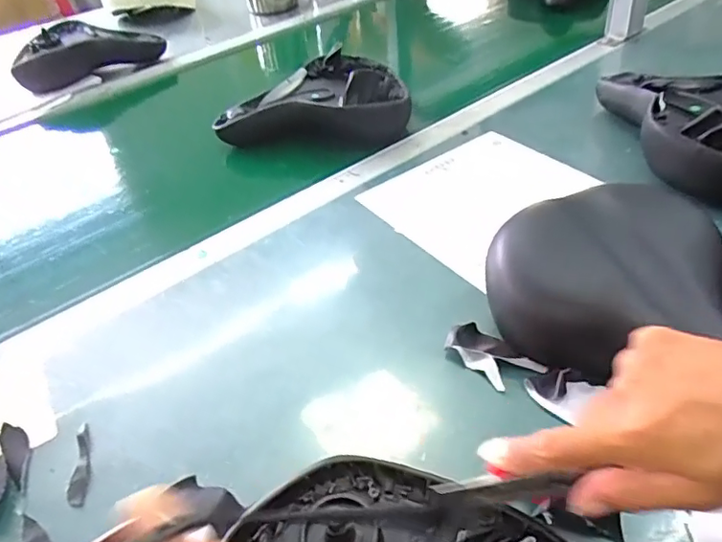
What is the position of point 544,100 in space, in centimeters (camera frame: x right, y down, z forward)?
(25.2, -23.4, 76.4)

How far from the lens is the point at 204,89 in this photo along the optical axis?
1020 millimetres

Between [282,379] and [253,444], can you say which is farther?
[282,379]

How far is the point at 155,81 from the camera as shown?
38.86 inches

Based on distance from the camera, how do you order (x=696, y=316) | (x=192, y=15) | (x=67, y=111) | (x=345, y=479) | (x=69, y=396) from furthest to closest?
(x=192, y=15)
(x=67, y=111)
(x=69, y=396)
(x=696, y=316)
(x=345, y=479)

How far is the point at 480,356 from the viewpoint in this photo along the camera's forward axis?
0.423 m

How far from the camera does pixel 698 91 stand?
0.621 meters

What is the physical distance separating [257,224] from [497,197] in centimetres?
26.7

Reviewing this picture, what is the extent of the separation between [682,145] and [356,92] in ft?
1.161

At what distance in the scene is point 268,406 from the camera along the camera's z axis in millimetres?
428

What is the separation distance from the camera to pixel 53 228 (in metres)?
0.658

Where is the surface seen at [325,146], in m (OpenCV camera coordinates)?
(-0.047, -0.162, 0.722)

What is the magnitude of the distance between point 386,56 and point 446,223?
3.274 ft

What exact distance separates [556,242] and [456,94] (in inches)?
48.28

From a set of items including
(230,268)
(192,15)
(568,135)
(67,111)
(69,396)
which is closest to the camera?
(69,396)

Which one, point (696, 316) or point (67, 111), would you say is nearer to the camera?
point (696, 316)

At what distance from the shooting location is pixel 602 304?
1.297ft

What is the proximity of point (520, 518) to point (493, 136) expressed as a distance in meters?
0.487

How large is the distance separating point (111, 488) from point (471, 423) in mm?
253

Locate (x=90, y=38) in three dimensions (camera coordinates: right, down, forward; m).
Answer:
(-0.507, -0.435, 1.043)

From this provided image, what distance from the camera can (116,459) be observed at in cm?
39.9

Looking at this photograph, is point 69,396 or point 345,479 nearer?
point 345,479

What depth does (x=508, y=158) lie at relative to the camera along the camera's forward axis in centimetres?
65.3
